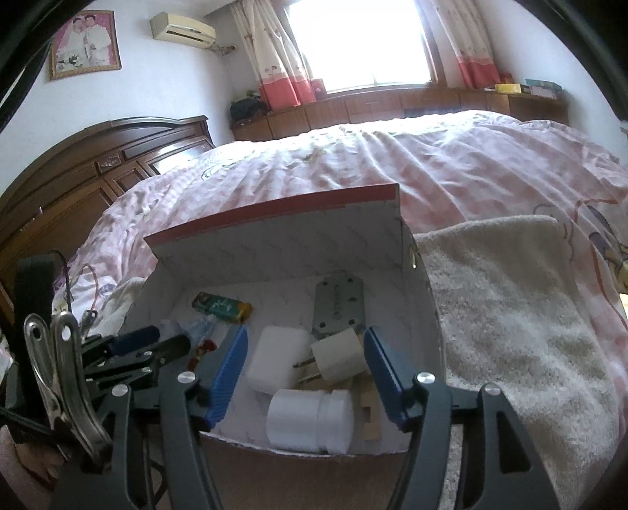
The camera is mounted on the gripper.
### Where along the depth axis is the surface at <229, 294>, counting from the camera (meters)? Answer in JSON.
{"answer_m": 0.260}

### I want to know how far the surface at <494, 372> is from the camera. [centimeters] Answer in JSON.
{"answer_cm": 11.8}

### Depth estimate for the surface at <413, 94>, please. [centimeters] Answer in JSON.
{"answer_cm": 159.9}

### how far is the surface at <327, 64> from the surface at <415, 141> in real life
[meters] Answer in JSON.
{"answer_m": 2.574}

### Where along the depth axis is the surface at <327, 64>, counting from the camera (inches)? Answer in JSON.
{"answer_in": 76.8}

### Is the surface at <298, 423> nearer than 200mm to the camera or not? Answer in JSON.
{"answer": true}

